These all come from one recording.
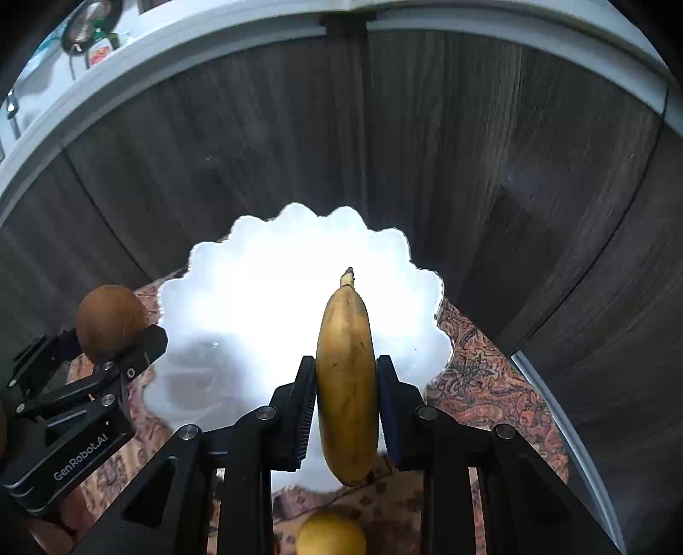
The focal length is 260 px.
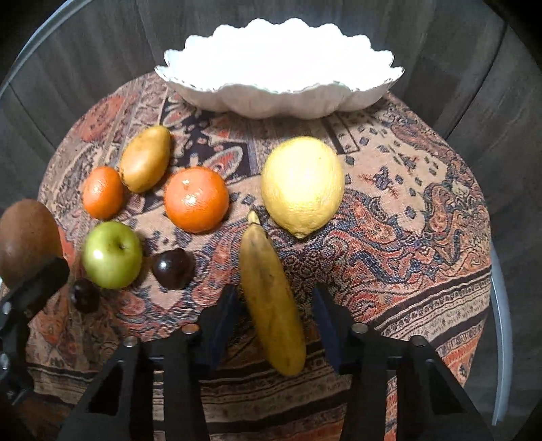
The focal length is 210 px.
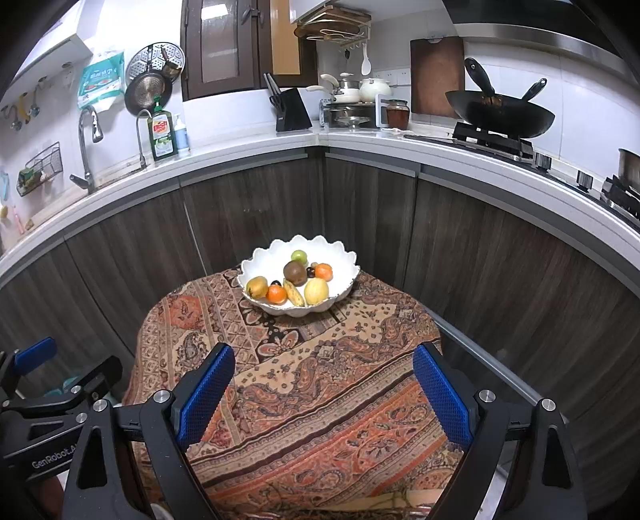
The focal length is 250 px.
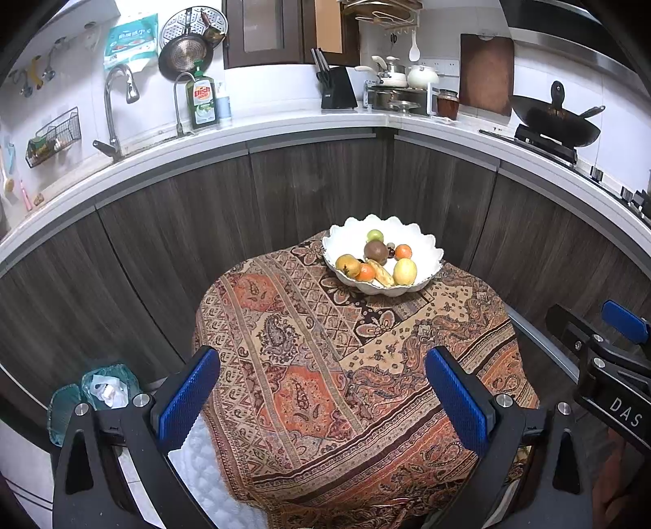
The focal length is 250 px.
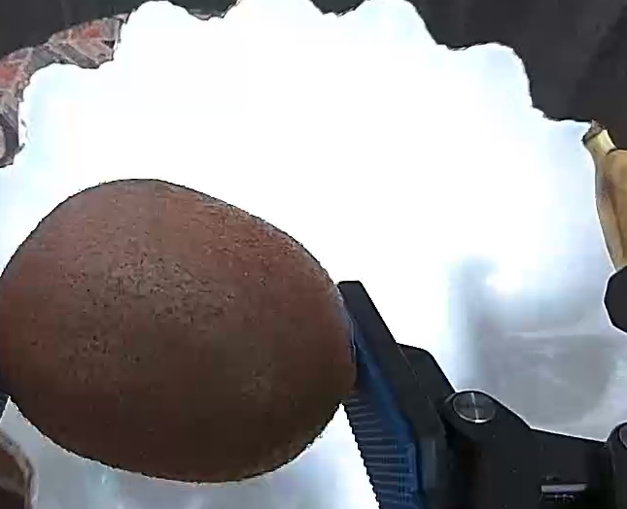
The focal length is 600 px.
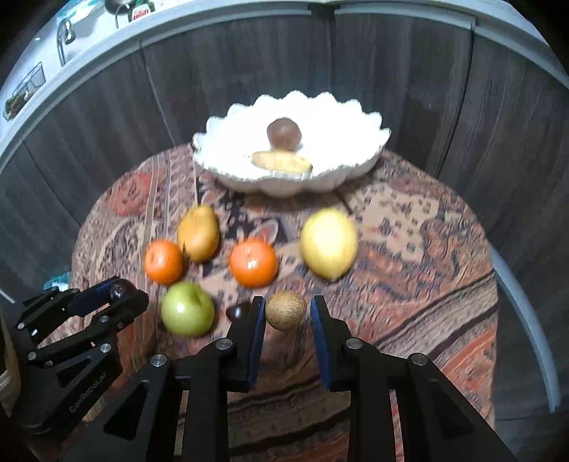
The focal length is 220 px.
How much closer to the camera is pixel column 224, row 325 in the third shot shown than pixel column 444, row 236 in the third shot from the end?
14.5 cm

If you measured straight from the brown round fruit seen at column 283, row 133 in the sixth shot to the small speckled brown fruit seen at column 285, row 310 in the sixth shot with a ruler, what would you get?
about 28.0 cm

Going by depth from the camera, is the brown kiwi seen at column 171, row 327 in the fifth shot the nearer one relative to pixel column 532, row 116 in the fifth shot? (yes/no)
yes

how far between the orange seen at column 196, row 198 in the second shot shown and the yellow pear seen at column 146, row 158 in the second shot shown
about 7.1 cm

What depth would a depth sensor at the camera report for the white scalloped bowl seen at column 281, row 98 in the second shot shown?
about 13.0 cm

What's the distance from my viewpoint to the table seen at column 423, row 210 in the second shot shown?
about 14.9 cm

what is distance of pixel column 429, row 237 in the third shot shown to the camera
about 50.9 cm

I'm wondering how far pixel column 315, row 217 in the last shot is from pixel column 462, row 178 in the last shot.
about 29.6 cm

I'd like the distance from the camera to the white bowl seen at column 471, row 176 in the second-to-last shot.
about 29.5 cm

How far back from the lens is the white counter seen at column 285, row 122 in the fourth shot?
about 51.1 cm

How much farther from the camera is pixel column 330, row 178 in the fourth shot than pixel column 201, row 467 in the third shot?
43.5 cm

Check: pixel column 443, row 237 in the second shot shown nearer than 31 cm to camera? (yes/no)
yes

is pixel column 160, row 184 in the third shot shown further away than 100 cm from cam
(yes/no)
no

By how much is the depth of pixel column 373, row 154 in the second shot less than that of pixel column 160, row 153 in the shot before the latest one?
9.1 cm

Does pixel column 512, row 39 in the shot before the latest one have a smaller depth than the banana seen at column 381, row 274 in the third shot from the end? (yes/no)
yes

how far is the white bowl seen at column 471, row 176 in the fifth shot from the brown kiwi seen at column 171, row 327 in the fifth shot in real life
about 24.2 cm

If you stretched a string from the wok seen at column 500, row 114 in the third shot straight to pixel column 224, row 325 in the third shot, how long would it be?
about 80.5 cm

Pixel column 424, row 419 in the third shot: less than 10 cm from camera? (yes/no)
no

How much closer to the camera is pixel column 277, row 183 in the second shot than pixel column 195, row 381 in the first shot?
11.0 cm

